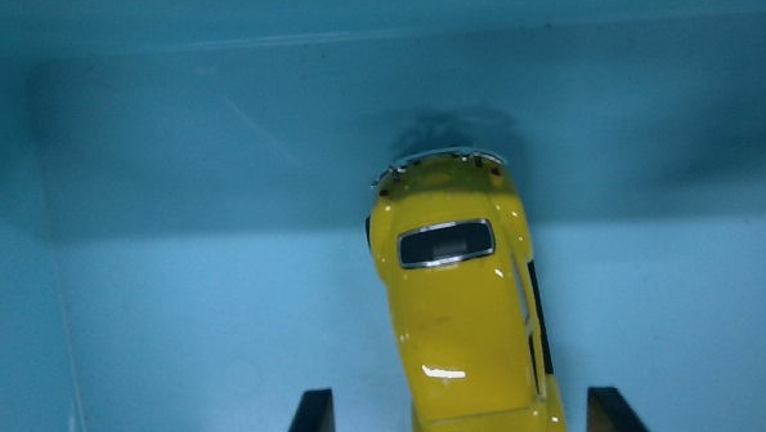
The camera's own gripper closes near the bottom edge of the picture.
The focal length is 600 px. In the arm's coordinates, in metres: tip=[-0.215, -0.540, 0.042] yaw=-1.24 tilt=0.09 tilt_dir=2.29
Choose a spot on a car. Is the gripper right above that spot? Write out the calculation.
Car: at (466, 342)
Spot straight below the gripper: (458, 407)
Error right in the image ≈ 0.002 m
Error up in the image ≈ 0.018 m
Image right, in the arm's axes = (cos(yaw), sin(yaw)) = (cos(-1.24), sin(-1.24)) = (0.325, -0.946)
Image up, in the arm's axes = (-sin(yaw), cos(yaw)) = (0.946, 0.325)
Move = error right × image right + error up × image up = 0.002 × (0.325, -0.946) + 0.018 × (0.946, 0.325) = (0.018, 0.004) m
New position = tip + move = (-0.215, -0.540) + (0.018, 0.004) = (-0.197, -0.536) m
Distance to move = √(0.018² + 0.004²) = 0.018 m
Lined up (within 0.02 m)? 0.018 < 0.02, so yes
